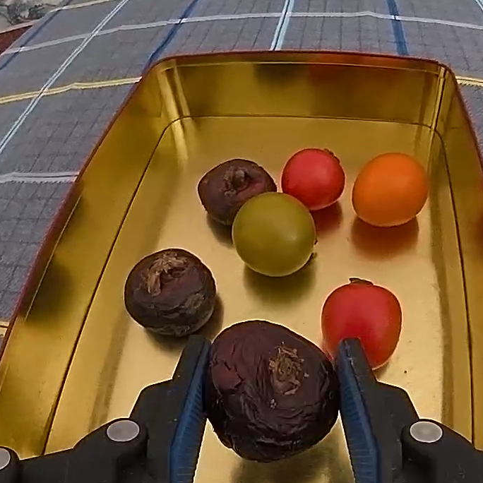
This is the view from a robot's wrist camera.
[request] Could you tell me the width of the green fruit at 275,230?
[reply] about 0.035 m
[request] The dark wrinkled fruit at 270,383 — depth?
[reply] about 0.100 m
